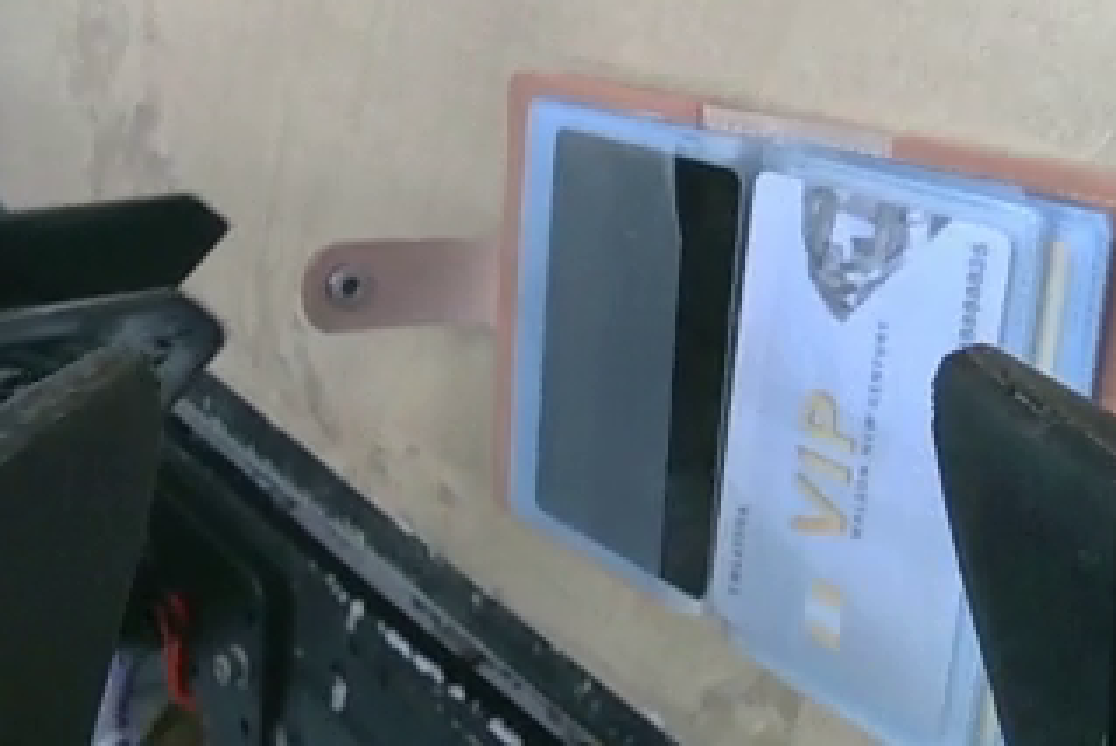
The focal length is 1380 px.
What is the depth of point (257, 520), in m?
0.45
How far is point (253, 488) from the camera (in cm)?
45.6
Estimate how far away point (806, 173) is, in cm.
23.5
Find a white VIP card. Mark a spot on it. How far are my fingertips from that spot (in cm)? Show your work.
Where the fingertips would meet: pixel (544, 379), depth ≈ 15.0 cm
White VIP card: pixel (837, 590), depth ≈ 23.7 cm
Forward = object depth − fingertip depth = 23.7 − 15.0 = 8.7 cm
Right of the fingertips ≈ 5.0 cm
Down from the fingertips ≈ 4.6 cm
Total distance = √(forward² + right² + down²) = √(8.7² + 5.0² + 4.6²) = 11.0 cm
